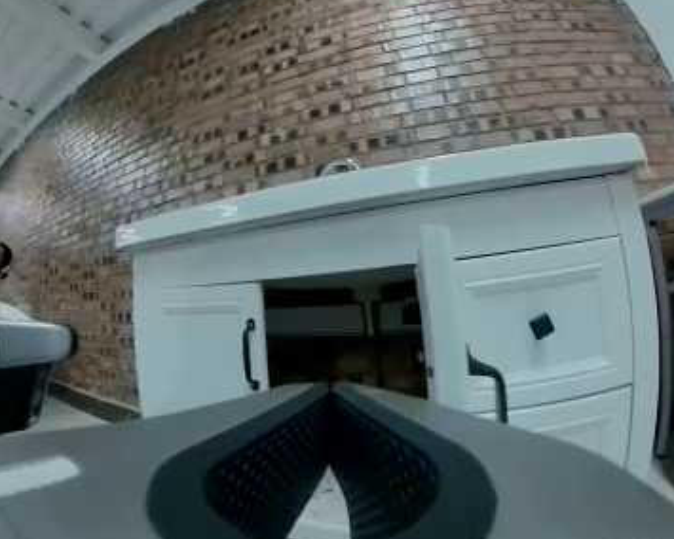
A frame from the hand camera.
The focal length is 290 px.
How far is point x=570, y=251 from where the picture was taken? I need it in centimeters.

around 34.2 cm

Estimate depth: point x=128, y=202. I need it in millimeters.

around 1281 mm

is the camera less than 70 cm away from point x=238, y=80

no

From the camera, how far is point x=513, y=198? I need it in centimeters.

around 37.1 cm

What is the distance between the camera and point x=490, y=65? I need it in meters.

around 0.796 m

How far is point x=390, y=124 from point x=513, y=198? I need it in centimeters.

around 66.2 cm

